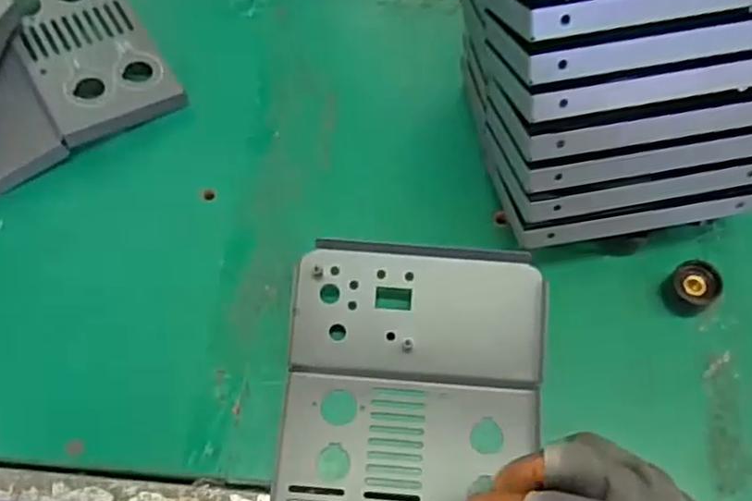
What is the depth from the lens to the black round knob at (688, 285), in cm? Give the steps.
Edges: (670, 309), (716, 270)
Physical size parallel to the image plane ≈ 3.9 cm
Size in the image = sqrt((716 - 670)^2 + (309 - 270)^2) = 60 px
Focal length ≈ 680 px
Depth = focal length * physical size / size in the image = 680 * 3.9 / 60 = 44.2 cm
